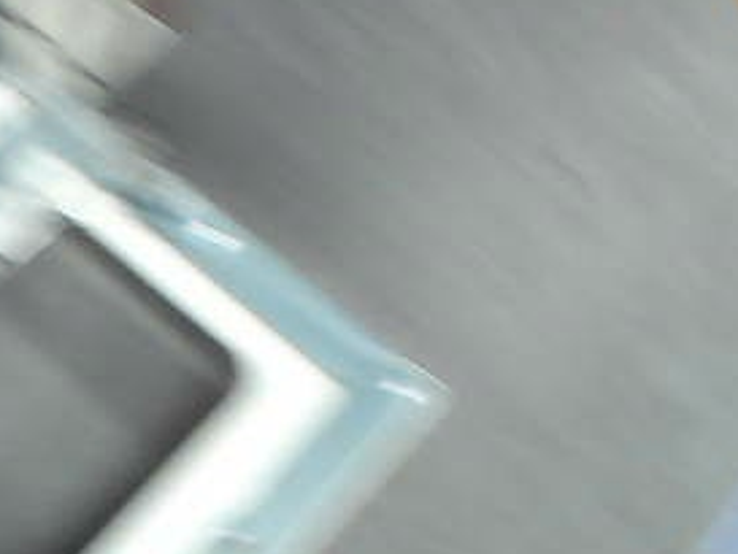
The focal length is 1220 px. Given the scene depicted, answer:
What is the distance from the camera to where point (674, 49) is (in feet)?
1.803

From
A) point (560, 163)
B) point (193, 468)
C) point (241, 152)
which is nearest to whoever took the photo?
point (193, 468)

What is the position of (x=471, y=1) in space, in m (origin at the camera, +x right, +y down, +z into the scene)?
(0.041, -0.113, 0.534)

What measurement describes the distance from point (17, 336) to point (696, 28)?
323mm

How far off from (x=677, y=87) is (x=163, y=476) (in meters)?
0.279

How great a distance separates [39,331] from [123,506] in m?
0.068

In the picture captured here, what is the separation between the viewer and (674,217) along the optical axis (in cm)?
50.6

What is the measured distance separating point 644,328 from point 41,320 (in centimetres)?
22.3

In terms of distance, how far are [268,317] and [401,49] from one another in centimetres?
14.6

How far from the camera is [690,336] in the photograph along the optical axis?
0.480 m

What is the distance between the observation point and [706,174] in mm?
521

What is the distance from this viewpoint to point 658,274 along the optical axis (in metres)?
0.490

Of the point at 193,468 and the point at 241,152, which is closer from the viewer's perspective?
the point at 193,468

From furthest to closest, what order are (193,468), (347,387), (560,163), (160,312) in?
(560,163)
(160,312)
(347,387)
(193,468)

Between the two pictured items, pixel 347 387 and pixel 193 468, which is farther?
pixel 347 387

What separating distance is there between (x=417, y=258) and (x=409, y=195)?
2.7cm

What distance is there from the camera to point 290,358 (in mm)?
393

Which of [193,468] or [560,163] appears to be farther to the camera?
[560,163]

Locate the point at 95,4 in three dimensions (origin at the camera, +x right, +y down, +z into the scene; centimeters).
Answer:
(-8.8, -8.8, 39.9)

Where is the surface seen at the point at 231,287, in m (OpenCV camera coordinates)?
(-0.048, 0.004, 0.433)

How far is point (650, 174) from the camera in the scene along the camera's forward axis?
1.684 feet

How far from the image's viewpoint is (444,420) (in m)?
0.435

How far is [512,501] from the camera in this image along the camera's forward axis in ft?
1.399
